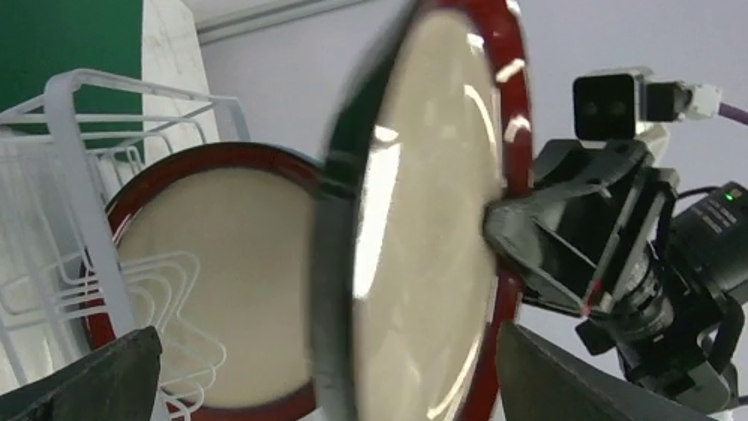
Is it false that the red-rimmed plate at (227, 203) sits left of the photo's centre? -> no
Right or left: which direction should I push the red-rimmed plate at (227, 203) to widen its gap from the photo's centre line? -> left
